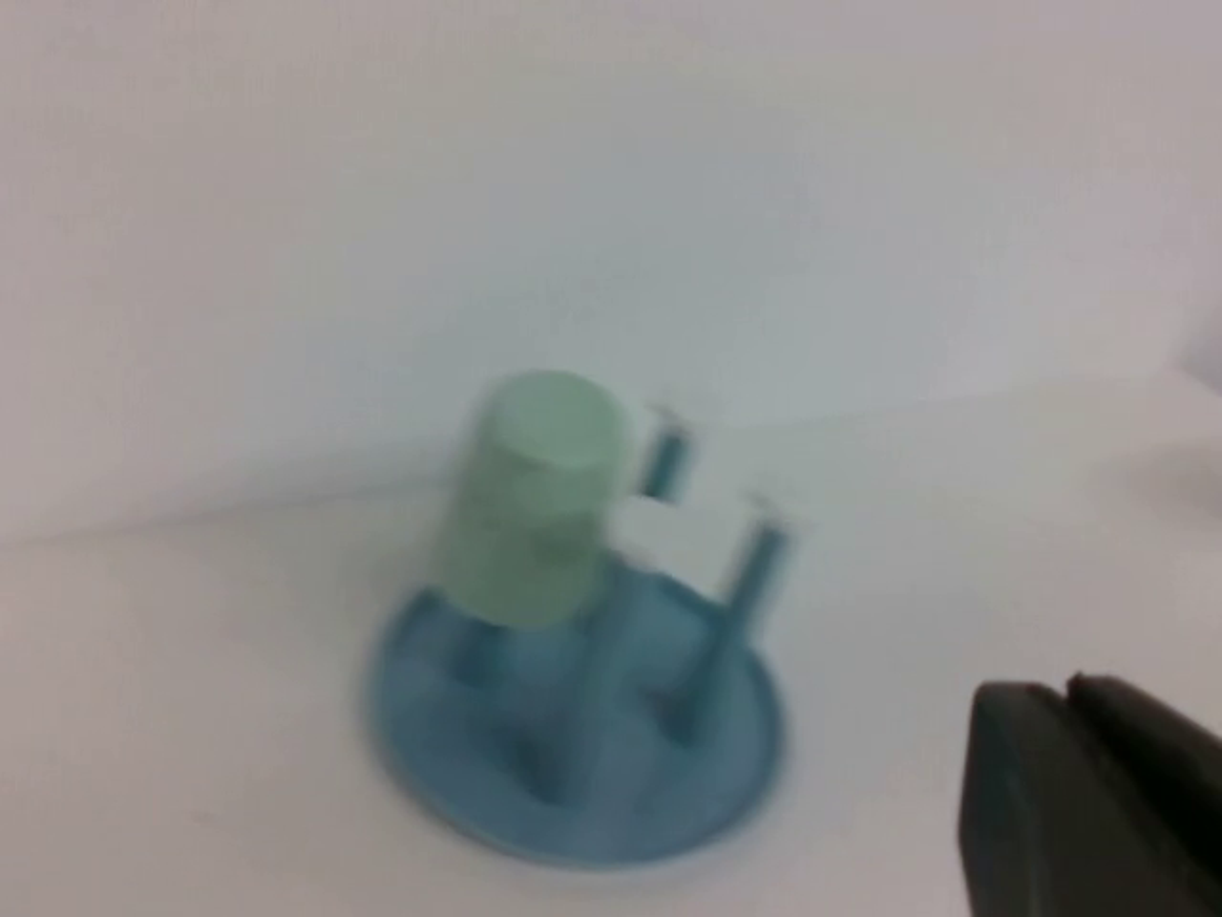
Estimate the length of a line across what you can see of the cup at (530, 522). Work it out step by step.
Real size: about 10.5 cm
Opposite edges: (496, 623), (581, 378)
Apparent size = sqrt((581 - 496)^2 + (623 - 378)^2) = 259 px
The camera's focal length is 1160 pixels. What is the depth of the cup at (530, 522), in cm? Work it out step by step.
Distance = focal length * real size / apparent size = 1160 * 10.5 / 259 = 47.0 cm
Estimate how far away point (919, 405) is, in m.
0.80
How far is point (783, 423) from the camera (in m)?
0.74
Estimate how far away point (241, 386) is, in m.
0.53
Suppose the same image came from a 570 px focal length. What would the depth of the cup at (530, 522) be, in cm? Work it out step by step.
Distance = focal length * real size / apparent size = 570 * 10.5 / 259 = 23.1 cm
